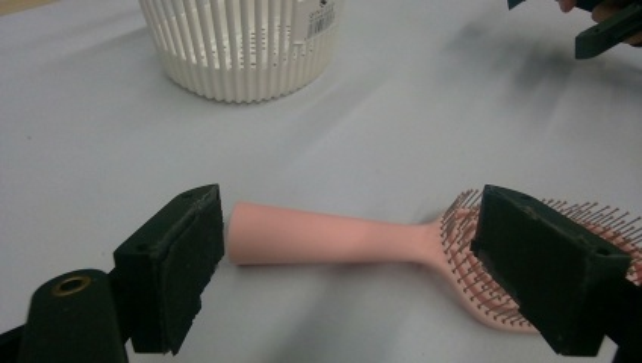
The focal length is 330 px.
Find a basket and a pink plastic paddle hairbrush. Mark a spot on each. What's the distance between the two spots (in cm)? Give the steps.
Basket: pixel (244, 49), depth ≈ 20.6 cm
Pink plastic paddle hairbrush: pixel (277, 236), depth ≈ 15.6 cm
Offset in the image plane ≈ 11.3 cm
Depth offset = 20.6 − 15.6 = 5.0 cm
Distance = √(offset in the image plane² + depth offset²) = √(11.3² + 5.0²) = 12.4 cm
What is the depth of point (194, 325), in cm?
15.0
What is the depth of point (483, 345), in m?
0.162
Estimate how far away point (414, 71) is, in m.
0.308
